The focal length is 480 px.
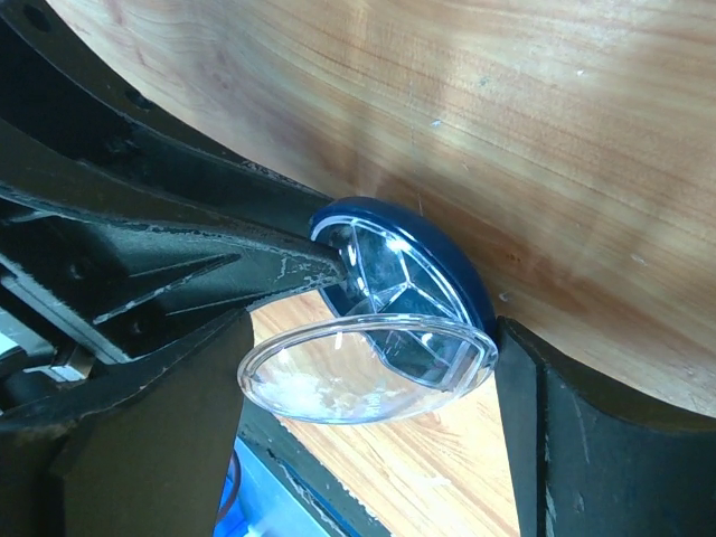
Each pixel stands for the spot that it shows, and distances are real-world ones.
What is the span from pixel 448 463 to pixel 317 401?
0.116 meters

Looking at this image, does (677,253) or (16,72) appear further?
(16,72)

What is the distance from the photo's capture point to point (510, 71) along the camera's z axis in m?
0.110

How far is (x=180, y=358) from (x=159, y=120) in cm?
10.2

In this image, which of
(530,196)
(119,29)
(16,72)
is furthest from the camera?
(119,29)

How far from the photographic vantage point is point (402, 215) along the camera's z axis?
133 mm

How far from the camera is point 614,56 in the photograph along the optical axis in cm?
9.3

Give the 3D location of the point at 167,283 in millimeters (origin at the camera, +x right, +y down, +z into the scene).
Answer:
(-57, 5, 148)

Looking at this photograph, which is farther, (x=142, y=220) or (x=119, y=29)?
(x=119, y=29)

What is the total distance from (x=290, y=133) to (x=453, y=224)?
0.257ft

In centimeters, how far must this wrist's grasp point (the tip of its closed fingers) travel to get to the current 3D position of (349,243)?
2.6

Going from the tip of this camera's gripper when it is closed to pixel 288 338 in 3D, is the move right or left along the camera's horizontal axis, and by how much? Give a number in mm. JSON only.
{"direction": "left", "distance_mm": 23}

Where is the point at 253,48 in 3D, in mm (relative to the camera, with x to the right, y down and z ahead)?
(-38, -81, 178)

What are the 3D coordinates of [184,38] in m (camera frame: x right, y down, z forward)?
(-0.074, -0.099, 0.210)

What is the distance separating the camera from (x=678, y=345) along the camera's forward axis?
4.41 inches

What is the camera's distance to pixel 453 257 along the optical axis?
12.8 cm

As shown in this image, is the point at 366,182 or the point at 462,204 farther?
the point at 366,182

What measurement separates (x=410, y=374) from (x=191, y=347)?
0.058 meters

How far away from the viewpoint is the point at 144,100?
0.549 ft

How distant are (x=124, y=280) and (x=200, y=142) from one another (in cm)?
5.3

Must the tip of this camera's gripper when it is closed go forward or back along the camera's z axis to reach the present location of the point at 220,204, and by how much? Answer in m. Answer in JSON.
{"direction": "forward", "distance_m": 0.030}

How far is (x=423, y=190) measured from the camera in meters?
0.150

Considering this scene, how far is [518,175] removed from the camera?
0.122 m

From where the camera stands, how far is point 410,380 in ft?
0.433

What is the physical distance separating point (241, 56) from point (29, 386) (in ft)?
1.164

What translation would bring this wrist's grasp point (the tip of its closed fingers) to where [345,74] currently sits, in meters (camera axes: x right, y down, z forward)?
(-0.008, -0.078, 0.001)

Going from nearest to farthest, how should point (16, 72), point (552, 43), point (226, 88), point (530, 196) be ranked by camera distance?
point (552, 43)
point (530, 196)
point (16, 72)
point (226, 88)
